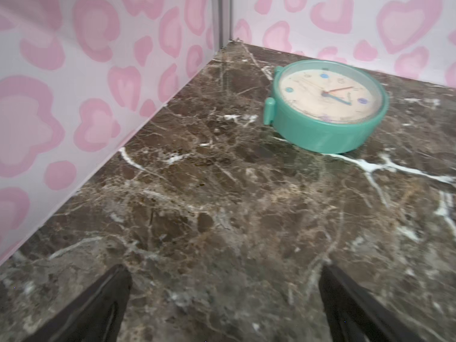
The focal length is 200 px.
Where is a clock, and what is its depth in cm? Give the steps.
Location: (328, 105)
Endpoints: (272, 90), (378, 123)
Apparent size = √((378 − 272)² + (123 − 90)²) = 111 px
Actual size ≈ 11.2 cm
Depth = focal length × actual size ÷ apparent size = 200 × 11.2 ÷ 111 = 20.2 cm
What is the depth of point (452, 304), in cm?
14.0
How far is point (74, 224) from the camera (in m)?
0.18
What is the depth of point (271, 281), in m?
0.15
